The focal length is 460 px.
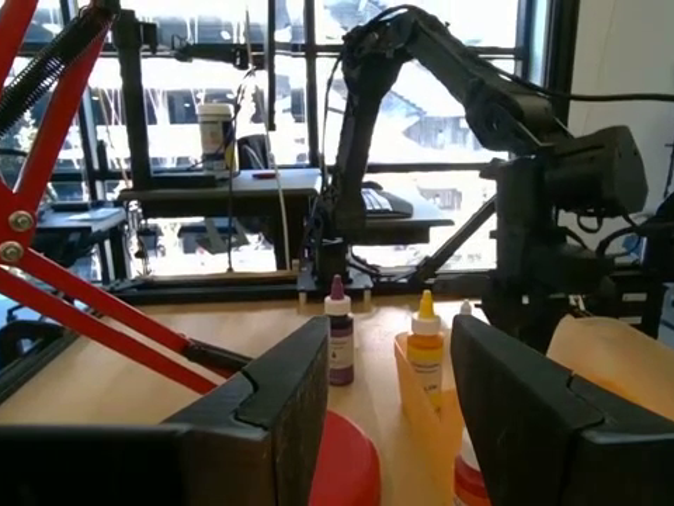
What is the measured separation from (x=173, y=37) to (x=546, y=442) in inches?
57.89

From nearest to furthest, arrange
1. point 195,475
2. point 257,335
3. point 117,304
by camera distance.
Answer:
point 195,475 → point 117,304 → point 257,335

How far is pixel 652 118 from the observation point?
2547 millimetres

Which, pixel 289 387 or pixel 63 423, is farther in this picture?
pixel 63 423

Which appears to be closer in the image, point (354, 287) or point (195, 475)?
point (195, 475)

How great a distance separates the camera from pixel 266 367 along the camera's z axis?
0.08m

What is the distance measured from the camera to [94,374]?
0.51 metres

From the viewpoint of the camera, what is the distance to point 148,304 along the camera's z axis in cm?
77.5

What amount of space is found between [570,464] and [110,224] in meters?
1.89

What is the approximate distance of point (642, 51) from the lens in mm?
2370

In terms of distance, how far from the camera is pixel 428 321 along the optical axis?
44.3cm

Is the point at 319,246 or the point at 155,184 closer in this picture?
the point at 319,246

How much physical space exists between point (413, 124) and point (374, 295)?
1827mm

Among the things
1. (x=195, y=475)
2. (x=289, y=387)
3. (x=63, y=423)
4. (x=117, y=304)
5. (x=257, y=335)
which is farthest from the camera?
(x=257, y=335)

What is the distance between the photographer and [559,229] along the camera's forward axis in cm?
42.5

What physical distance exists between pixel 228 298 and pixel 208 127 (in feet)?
2.79

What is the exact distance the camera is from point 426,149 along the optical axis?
2426mm

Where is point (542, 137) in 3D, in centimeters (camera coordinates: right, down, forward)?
(20.1, -11.3, 43.6)

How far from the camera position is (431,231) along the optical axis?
1.07m

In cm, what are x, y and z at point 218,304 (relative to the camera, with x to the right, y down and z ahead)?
(-19.4, 8.4, 75.1)

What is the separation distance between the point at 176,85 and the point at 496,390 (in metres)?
1.96

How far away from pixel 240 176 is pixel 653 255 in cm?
102.4

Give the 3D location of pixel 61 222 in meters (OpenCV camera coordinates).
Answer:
(-1.036, -0.113, 1.733)
